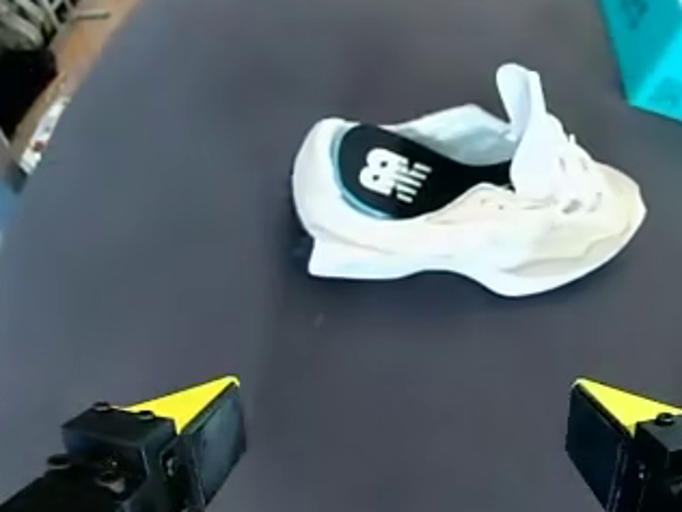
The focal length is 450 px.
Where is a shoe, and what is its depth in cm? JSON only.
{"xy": [471, 193], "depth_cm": 27.5}
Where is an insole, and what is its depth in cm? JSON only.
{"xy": [393, 176], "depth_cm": 29.4}
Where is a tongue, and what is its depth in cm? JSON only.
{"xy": [538, 135], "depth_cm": 24.6}
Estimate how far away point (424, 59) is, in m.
0.469
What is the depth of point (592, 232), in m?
0.326
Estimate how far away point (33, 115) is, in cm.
126.3
